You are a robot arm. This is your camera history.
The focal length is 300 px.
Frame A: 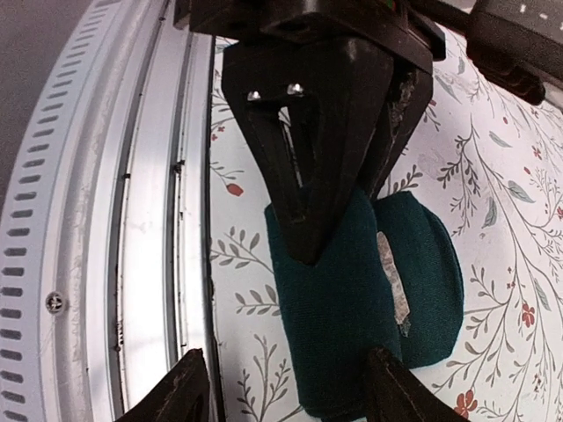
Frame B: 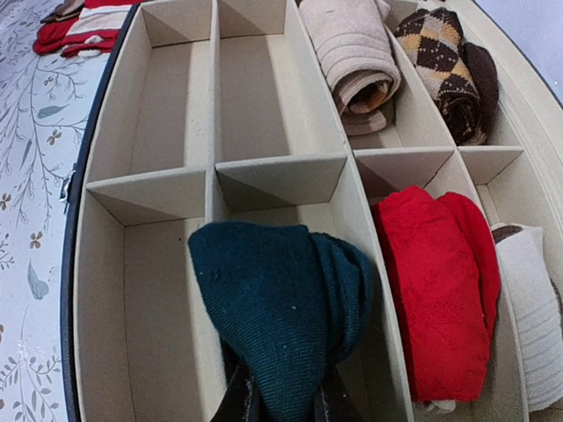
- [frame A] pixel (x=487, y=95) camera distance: 8 inches
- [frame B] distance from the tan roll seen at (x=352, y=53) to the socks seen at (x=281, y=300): 5 inches
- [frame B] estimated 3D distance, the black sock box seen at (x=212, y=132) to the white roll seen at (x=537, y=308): 7 inches
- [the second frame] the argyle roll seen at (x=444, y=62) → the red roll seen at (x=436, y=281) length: 5 inches
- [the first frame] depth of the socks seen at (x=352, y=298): 4 inches
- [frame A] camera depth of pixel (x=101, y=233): 5 inches
